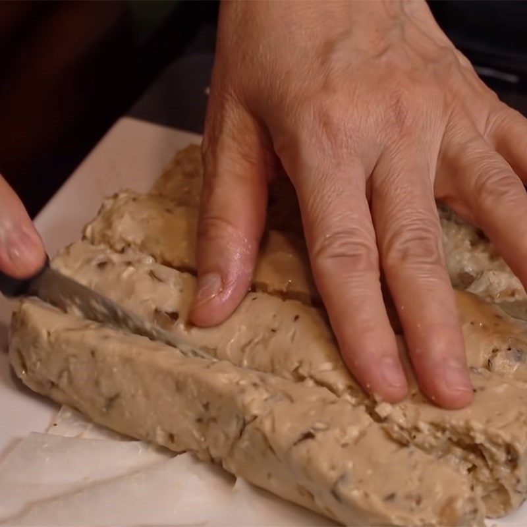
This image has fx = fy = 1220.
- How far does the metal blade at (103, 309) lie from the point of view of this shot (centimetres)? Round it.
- 39 centimetres.
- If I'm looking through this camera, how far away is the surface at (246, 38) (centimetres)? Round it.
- 42 centimetres.
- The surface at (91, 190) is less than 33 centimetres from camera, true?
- No.
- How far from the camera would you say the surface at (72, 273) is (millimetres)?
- 396 millimetres.
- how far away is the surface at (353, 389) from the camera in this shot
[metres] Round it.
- 0.36 metres.
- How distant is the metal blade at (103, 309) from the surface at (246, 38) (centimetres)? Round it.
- 11 centimetres.
